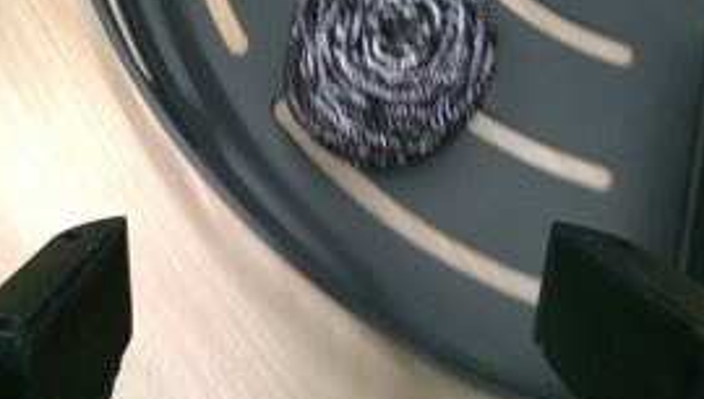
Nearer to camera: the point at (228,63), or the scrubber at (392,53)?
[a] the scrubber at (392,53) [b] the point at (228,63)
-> a
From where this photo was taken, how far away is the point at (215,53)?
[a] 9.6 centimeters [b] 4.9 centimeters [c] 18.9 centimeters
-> c
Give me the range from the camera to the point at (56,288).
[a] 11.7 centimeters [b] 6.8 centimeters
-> b
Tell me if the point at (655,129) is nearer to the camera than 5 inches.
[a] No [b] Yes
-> a
